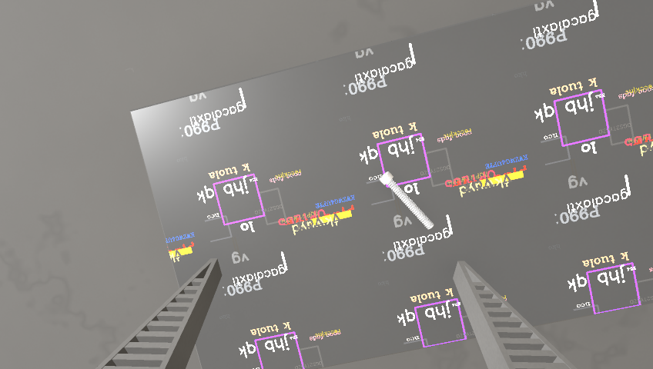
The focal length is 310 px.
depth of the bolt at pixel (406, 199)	11.2 centimetres
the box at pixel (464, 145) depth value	11.3 centimetres
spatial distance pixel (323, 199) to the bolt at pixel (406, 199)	3.1 centimetres
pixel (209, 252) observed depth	12.1 centimetres
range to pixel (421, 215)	11.2 centimetres
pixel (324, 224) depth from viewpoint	11.8 centimetres
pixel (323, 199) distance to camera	11.7 centimetres
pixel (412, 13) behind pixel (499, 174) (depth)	2.2 centimetres
